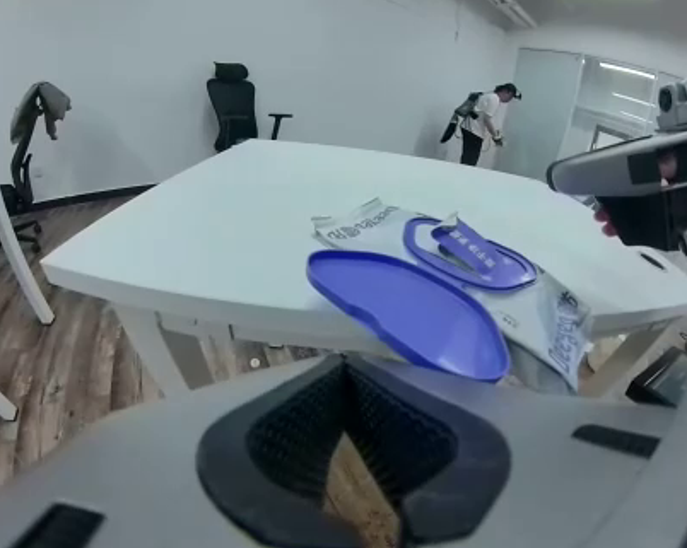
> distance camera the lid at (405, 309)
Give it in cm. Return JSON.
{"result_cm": 14.0}
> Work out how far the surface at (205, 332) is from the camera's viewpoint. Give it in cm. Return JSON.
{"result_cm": 20.4}
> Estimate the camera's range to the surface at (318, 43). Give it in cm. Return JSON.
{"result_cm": 192.9}
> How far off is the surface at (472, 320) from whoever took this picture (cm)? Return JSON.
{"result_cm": 13.6}
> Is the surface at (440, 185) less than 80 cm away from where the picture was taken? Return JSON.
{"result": true}
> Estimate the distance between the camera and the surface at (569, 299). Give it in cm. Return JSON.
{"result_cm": 16.4}
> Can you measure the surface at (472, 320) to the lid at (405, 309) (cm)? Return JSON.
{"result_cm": 3.8}
